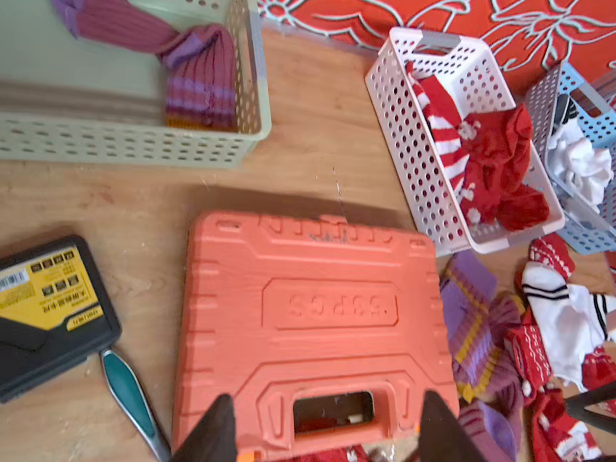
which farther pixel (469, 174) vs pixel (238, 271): pixel (469, 174)
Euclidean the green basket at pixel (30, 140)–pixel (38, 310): 0.124 m
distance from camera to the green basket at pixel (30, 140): 0.290 m
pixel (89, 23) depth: 0.350 m
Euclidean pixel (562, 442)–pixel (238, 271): 0.459 m
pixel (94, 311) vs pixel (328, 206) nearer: pixel (94, 311)
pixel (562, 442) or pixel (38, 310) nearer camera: pixel (38, 310)
